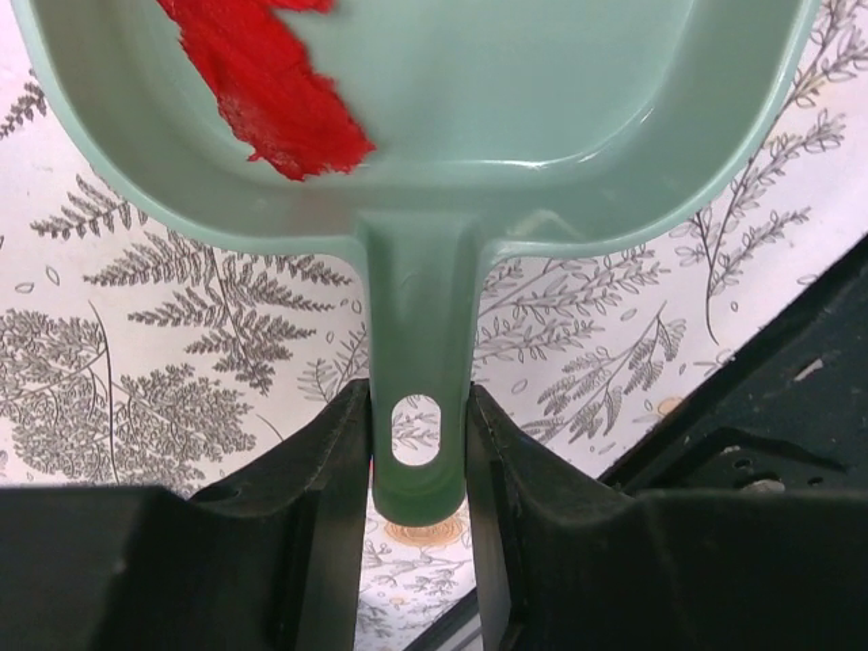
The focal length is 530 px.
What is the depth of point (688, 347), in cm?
18.3
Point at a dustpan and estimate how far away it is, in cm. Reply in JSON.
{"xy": [547, 128], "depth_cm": 12.8}
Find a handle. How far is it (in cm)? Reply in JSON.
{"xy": [423, 257], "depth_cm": 12.0}
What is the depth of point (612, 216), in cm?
12.0
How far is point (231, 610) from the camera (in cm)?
4.7
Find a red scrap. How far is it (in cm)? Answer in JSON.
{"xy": [281, 107], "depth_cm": 12.2}
